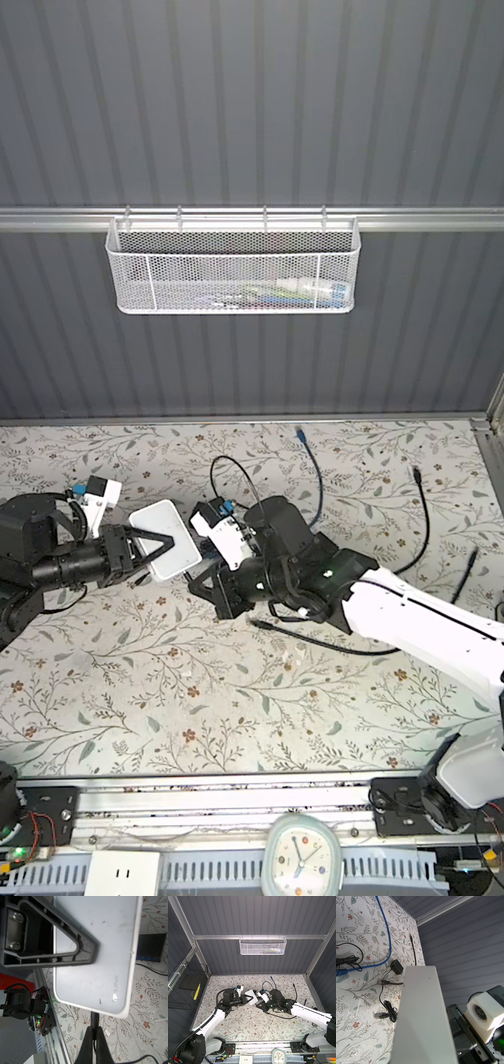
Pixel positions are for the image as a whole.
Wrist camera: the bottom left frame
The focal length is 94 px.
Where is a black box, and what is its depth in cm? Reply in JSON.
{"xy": [150, 945], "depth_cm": 25.2}
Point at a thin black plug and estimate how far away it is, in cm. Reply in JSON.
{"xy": [94, 1019], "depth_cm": 9.2}
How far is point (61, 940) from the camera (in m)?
0.079
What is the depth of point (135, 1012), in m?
0.241
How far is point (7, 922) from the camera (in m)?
0.073
